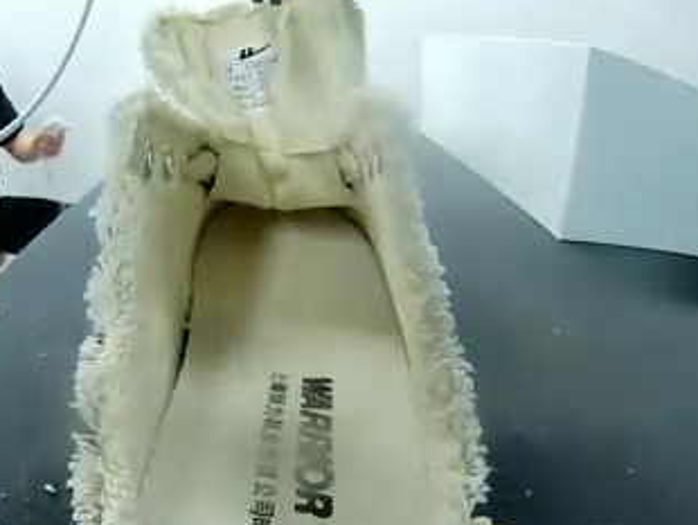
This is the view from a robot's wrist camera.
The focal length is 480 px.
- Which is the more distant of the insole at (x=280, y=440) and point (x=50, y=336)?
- point (x=50, y=336)
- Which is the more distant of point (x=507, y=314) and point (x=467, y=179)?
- point (x=467, y=179)
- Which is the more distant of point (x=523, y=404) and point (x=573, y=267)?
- point (x=573, y=267)
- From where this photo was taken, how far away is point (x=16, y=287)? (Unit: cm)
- around 22.9 cm
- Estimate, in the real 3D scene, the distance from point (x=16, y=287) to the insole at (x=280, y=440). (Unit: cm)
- around 21.8 cm
